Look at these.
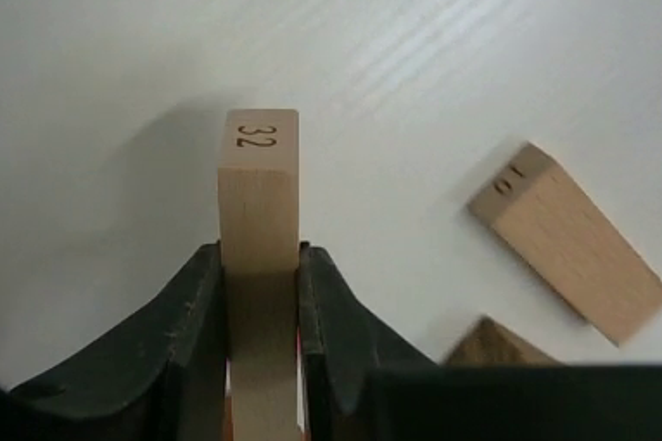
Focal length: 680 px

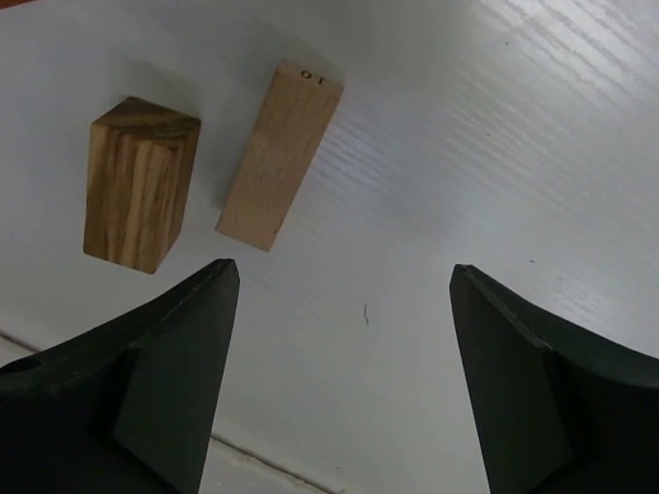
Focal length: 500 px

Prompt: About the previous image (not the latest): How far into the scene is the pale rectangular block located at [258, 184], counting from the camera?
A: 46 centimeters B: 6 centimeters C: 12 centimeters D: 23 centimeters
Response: C

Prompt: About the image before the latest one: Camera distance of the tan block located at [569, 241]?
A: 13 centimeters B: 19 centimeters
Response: B

